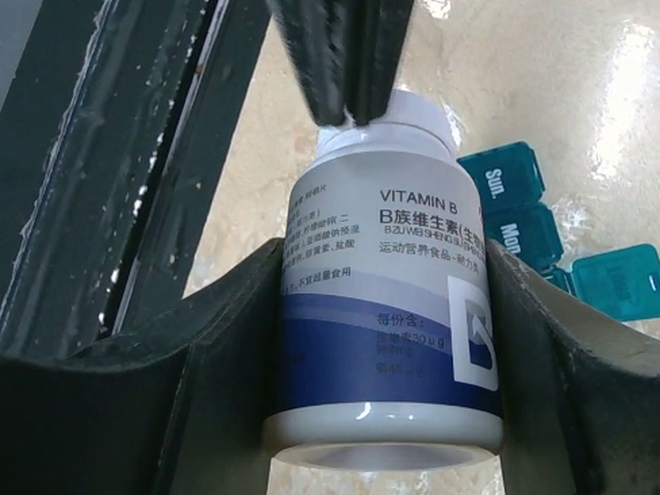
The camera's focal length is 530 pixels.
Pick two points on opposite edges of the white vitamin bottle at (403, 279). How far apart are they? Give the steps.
Actual size ≈ 4.5 cm
Endpoints: (281, 279), (487, 279)
Size in the image = 487 − 281 = 206 px
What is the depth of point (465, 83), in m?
0.28
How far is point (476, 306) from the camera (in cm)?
11.0
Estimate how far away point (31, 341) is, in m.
0.30
